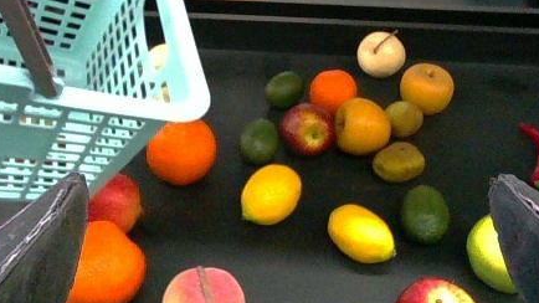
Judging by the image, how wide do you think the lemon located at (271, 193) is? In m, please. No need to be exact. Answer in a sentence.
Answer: From the image, the width of the lemon located at (271, 193) is estimated at 0.07 metres.
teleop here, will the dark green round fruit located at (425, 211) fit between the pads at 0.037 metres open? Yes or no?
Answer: No.
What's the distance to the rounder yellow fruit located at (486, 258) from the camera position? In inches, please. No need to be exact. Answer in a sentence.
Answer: Looking through the camera, the rounder yellow fruit located at (486, 258) is about 21 inches away.
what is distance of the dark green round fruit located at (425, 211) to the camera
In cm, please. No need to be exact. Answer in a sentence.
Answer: The range from the camera to the dark green round fruit located at (425, 211) is 59 centimetres.
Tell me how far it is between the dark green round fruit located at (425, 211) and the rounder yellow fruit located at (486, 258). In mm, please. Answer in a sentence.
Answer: The vector from the dark green round fruit located at (425, 211) to the rounder yellow fruit located at (486, 258) has a length of 81 millimetres.
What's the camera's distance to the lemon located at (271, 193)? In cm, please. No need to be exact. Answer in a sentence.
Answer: Measured from the camera, the lemon located at (271, 193) is 61 centimetres away.
